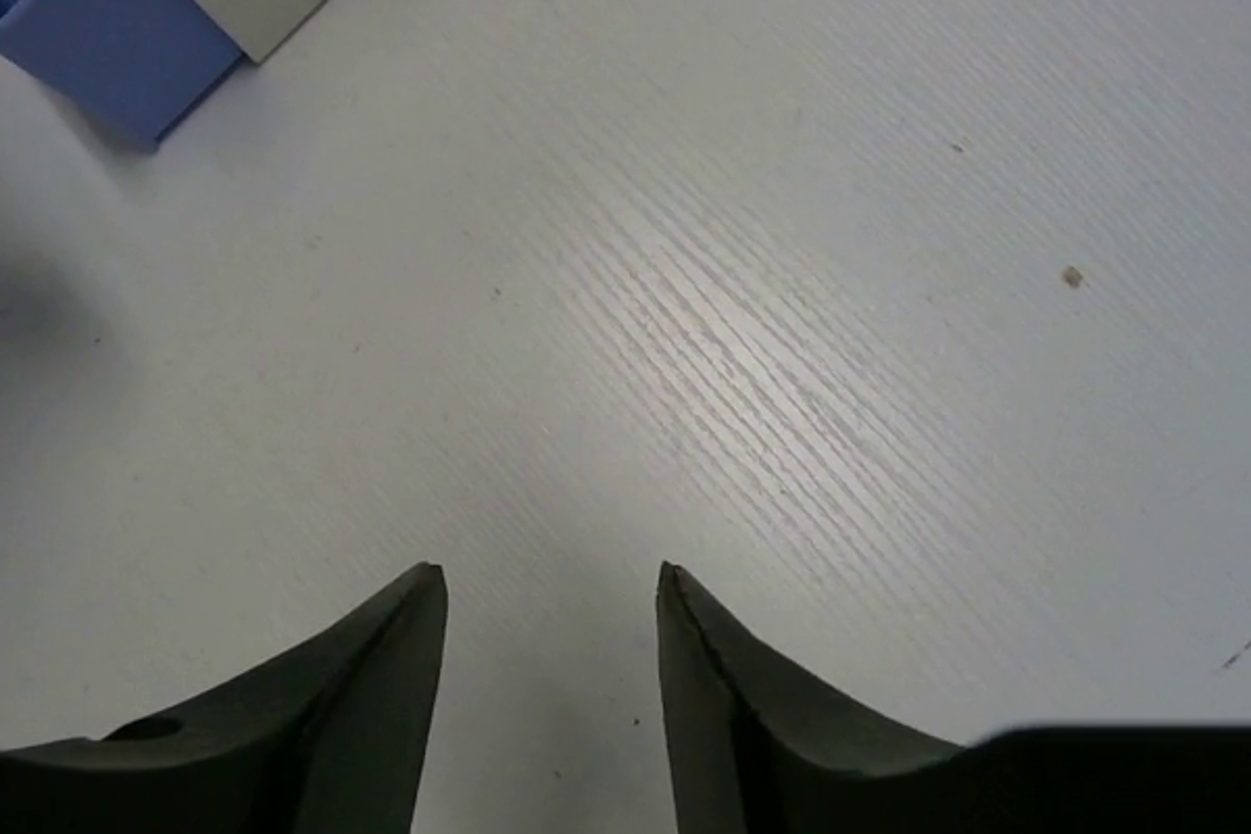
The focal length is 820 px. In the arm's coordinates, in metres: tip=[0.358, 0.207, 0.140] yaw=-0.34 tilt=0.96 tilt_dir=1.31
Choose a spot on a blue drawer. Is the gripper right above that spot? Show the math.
Blue drawer: pixel (94, 44)
Going straight down, the gripper lands at: (610, 569)
Error right in the picture: about -0.156 m
Error up in the picture: about 0.162 m
Picture right, in the arm's axes = (cos(yaw), sin(yaw)) = (cos(-0.34), sin(-0.34)) = (0.943, -0.333)
Picture up, in the arm's axes = (-sin(yaw), cos(yaw)) = (0.333, 0.943)
Move = error right * picture right + error up * picture up = -0.156 * (0.943, -0.333) + 0.162 * (0.333, 0.943) = (-0.093, 0.205) m
Target = tip + move = (0.358, 0.207) + (-0.093, 0.205) = (0.265, 0.412) m
Distance to move = sqrt((-0.093)^2 + 0.205^2) = 0.225 m
Lined up (within 0.02 m)? 0.225 >= 0.02, so no
